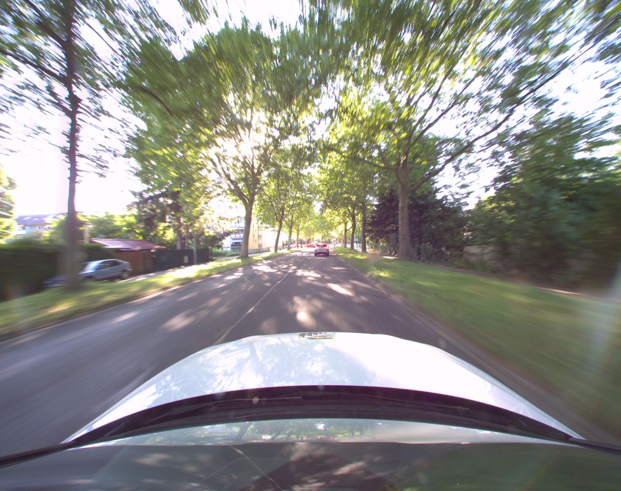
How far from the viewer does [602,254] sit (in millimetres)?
9160

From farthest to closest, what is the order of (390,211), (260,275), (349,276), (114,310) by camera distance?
(390,211) > (260,275) > (349,276) > (114,310)

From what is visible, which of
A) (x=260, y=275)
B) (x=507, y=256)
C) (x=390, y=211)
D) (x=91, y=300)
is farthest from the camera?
(x=390, y=211)

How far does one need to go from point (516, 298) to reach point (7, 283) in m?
19.3

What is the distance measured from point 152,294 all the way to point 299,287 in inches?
183

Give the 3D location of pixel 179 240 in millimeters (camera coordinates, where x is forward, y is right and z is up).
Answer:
(26628, -15486, 439)

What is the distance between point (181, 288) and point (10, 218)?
34442 mm

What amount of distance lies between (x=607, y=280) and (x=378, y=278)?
8.94 metres

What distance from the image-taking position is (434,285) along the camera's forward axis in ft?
22.2

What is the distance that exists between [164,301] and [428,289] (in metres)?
7.28

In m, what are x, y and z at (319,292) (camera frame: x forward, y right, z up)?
(7.12, 0.15, -1.47)

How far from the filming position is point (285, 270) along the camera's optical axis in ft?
43.2

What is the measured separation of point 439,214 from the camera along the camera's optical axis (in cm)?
2321

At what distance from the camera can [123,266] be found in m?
14.8

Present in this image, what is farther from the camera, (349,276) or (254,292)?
(349,276)

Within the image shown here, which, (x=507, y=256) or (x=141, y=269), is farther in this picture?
(x=141, y=269)

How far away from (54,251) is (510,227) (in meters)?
25.8

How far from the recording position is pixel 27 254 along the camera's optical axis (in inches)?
445

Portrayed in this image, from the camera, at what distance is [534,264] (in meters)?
11.8

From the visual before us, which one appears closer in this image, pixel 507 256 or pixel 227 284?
pixel 227 284

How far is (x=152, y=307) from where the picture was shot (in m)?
5.69

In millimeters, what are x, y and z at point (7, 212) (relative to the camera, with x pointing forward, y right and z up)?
(25506, -33782, 3445)

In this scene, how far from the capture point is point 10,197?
1020 inches
